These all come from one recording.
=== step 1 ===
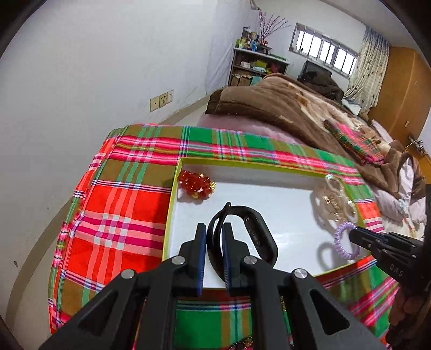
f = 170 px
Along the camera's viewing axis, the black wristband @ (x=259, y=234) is 0.123 m out.
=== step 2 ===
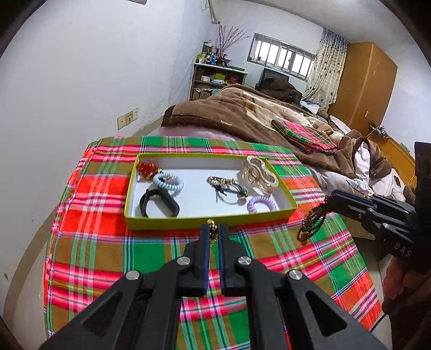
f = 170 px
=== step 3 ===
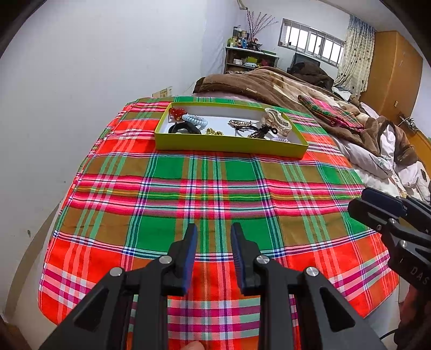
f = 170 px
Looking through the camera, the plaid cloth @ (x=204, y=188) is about 0.223 m away.
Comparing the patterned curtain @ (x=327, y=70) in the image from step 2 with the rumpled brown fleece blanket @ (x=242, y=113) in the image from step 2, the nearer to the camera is the rumpled brown fleece blanket.
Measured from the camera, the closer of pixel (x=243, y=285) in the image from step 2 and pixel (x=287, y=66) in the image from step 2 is pixel (x=243, y=285) in the image from step 2.
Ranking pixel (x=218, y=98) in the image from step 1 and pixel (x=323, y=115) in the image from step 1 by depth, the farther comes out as pixel (x=323, y=115) in the image from step 1.
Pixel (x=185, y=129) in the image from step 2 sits 0.511 m from the camera.
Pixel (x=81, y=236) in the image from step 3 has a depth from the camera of 0.151 m.
